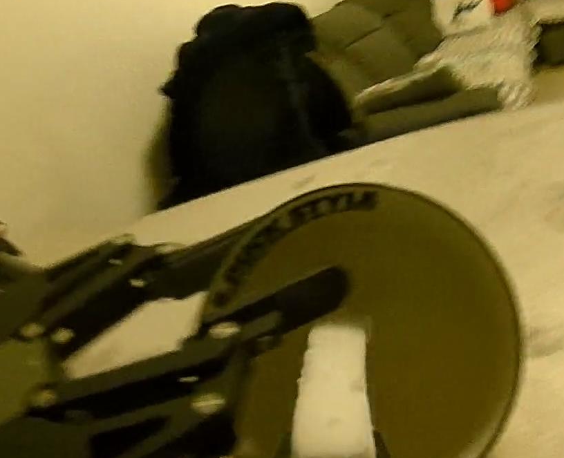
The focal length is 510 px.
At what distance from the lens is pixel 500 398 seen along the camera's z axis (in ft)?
0.551

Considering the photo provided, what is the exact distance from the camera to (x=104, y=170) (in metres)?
1.194

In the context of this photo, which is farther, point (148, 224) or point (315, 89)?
point (315, 89)

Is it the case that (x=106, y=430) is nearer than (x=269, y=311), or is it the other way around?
(x=106, y=430)

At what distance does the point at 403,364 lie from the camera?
7.41 inches

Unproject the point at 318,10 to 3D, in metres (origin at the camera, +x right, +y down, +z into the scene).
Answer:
(0.143, -1.018, 2.237)

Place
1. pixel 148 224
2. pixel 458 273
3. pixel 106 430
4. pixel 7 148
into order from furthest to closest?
pixel 7 148
pixel 148 224
pixel 458 273
pixel 106 430

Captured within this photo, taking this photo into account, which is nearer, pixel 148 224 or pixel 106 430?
pixel 106 430

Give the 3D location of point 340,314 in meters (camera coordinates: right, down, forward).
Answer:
(0.023, 0.033, 0.200)

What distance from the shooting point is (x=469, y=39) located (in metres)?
2.394

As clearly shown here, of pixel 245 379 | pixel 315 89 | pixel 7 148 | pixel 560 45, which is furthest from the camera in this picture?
pixel 560 45

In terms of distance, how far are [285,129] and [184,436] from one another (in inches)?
40.65

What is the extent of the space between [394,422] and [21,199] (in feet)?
3.329

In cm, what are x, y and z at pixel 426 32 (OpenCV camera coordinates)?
(71.5, -105.2, 250.5)

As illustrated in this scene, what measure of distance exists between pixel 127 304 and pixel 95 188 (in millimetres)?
1030

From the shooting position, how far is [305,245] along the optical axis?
0.676 ft

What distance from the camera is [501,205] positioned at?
0.329 metres

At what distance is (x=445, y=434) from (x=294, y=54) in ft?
3.545

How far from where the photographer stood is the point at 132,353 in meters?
0.390

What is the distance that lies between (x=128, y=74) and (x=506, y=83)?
1233mm

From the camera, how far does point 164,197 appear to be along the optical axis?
1.325 metres

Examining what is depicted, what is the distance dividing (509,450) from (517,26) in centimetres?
272.5

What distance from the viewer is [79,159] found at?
1137mm
